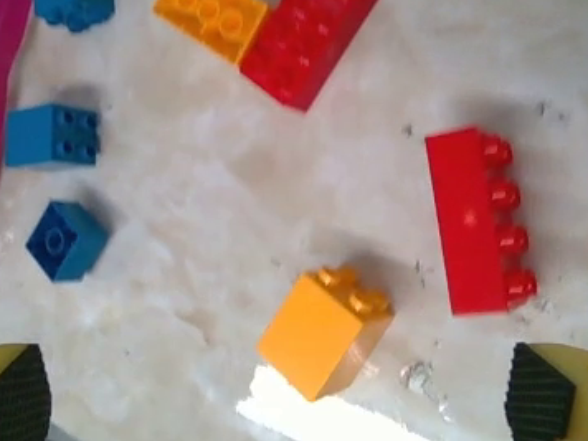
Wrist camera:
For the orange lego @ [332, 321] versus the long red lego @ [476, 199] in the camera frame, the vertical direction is down.
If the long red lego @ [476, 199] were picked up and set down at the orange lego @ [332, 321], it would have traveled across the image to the left.
